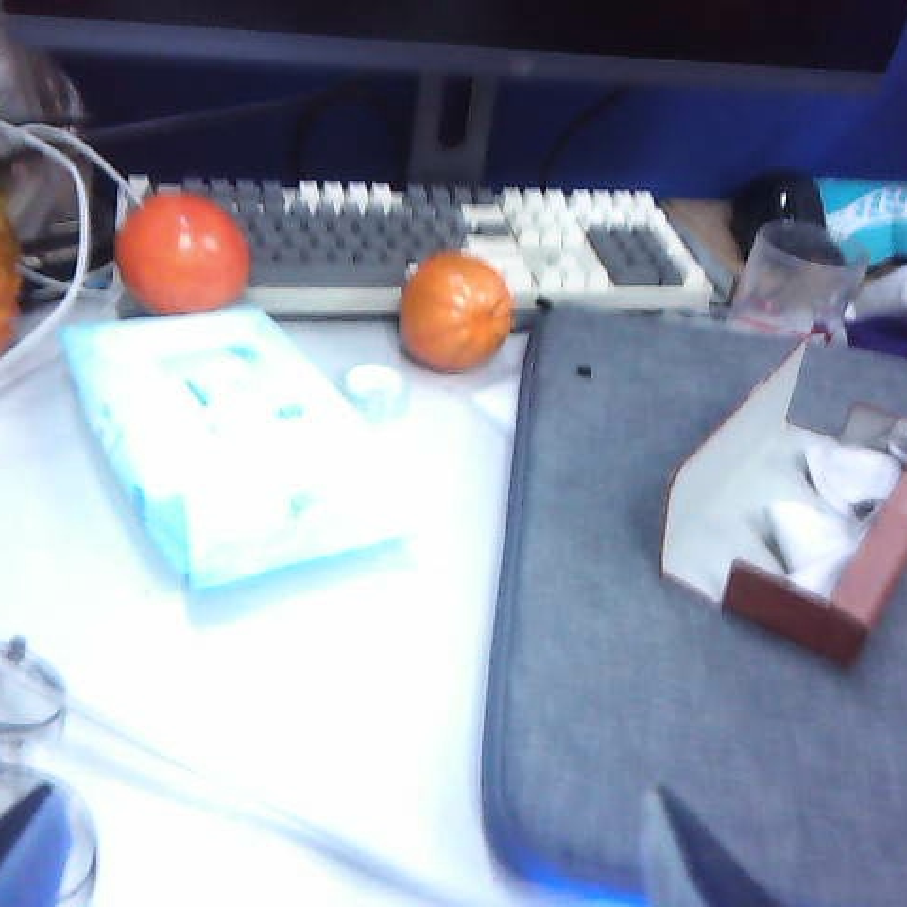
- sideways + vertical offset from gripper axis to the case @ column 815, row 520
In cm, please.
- The gripper should go 19.5 cm to the right and 15.5 cm down.
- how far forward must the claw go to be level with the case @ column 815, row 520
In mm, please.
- 294 mm ahead.
